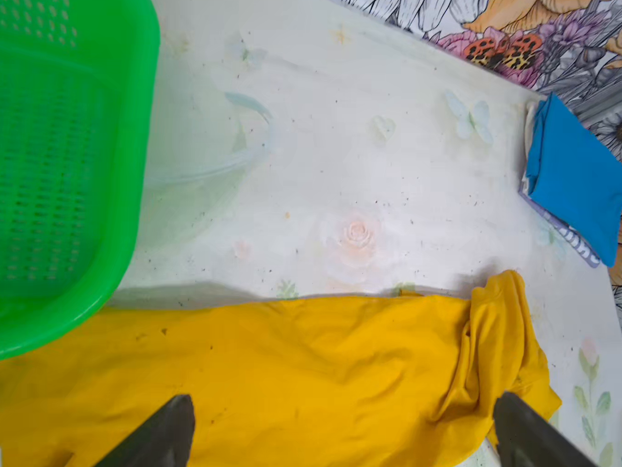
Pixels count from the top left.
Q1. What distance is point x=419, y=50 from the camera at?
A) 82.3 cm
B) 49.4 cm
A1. B

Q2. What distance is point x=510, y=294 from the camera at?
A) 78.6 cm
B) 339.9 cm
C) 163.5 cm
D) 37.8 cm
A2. D

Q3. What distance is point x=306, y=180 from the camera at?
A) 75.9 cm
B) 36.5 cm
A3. B

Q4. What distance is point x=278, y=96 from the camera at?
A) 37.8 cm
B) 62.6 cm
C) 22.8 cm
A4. A

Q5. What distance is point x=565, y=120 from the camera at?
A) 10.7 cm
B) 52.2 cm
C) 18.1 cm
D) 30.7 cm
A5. B

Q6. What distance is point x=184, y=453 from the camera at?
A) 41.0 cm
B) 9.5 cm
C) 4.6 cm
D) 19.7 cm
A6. B

